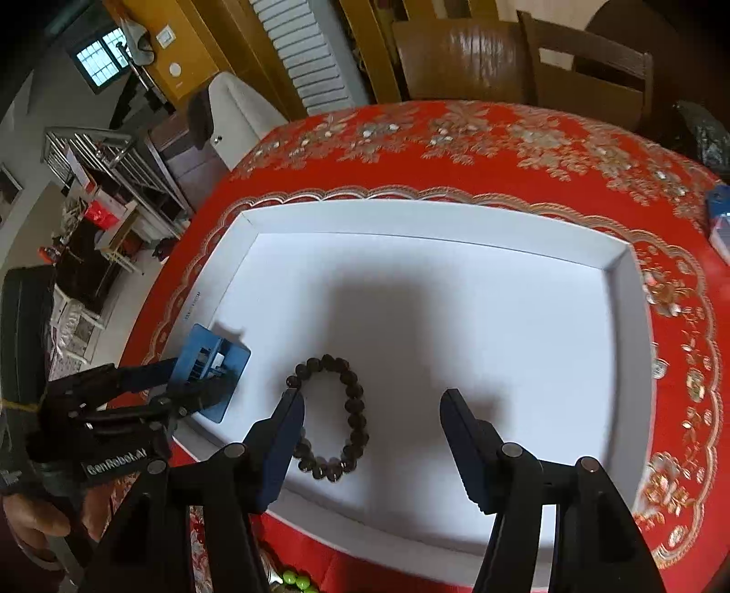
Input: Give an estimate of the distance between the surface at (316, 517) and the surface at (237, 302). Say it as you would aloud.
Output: Nineteen centimetres
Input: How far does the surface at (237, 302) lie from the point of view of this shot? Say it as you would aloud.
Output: Twenty-three centimetres
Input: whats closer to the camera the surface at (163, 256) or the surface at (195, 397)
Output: The surface at (195, 397)
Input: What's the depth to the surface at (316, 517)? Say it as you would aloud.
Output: Thirteen centimetres
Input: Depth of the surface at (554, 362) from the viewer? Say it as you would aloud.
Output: Fourteen centimetres
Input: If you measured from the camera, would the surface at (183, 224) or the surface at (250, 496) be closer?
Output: The surface at (250, 496)
